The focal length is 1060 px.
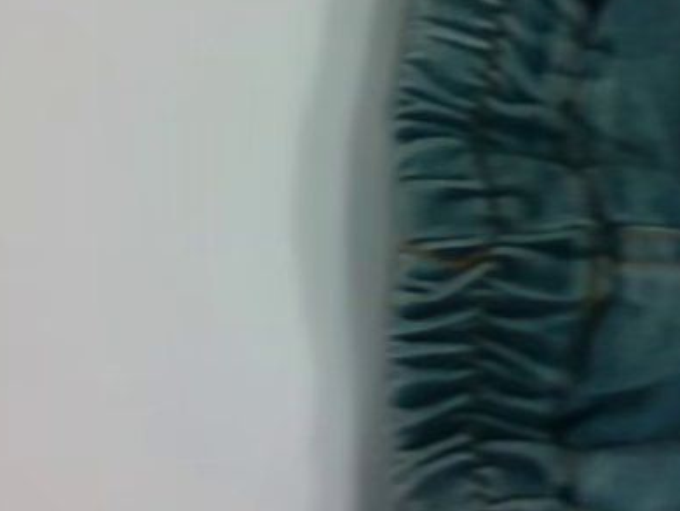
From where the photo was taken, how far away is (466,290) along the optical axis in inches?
9.09

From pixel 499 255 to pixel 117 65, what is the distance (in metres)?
0.091

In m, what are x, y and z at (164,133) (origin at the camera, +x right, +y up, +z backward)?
(-0.034, 0.024, -0.209)

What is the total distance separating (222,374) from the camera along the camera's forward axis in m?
0.210

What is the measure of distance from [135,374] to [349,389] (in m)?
0.046

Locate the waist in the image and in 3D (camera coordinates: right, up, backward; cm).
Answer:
(504,276), at (3.6, -0.5, -23.4)

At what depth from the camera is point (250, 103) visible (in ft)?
0.715

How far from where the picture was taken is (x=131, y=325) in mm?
202

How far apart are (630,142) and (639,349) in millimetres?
50

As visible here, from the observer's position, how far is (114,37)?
0.673 ft

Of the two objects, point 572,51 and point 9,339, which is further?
point 572,51

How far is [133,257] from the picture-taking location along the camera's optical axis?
0.203 meters

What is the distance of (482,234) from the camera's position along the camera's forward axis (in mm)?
233

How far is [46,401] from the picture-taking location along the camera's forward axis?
19.3cm

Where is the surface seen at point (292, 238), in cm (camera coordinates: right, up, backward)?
(-1.0, 0.4, -22.0)
